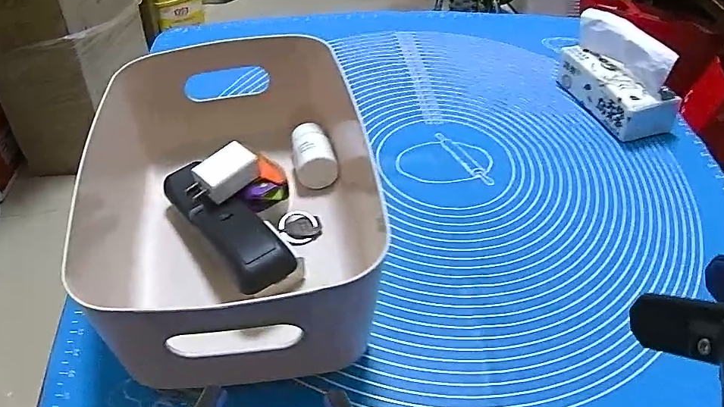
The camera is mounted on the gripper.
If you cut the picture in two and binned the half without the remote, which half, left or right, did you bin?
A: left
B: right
B: right
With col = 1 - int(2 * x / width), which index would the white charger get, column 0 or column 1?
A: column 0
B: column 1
B: column 1
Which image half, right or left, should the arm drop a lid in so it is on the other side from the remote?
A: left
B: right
B: right
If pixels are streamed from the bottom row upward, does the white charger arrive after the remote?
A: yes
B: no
A: yes
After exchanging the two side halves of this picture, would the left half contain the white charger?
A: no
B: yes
A: no
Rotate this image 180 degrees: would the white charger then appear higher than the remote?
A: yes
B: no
B: no
